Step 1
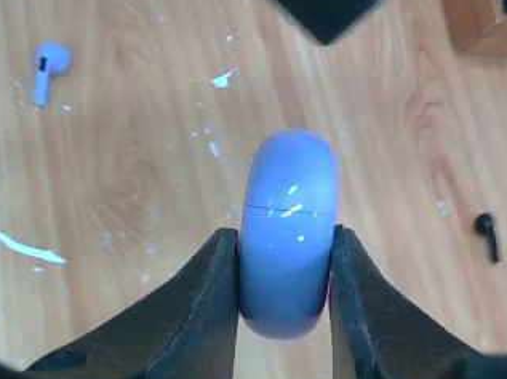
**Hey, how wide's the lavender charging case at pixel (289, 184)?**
about 1.9 centimetres

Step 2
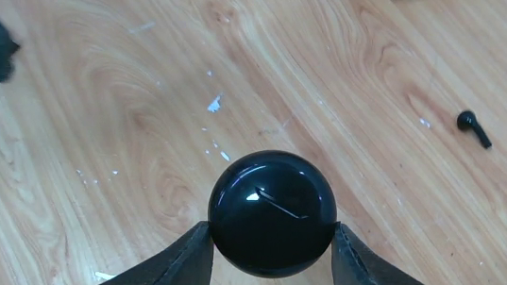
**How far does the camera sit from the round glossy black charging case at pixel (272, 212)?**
about 13.2 centimetres

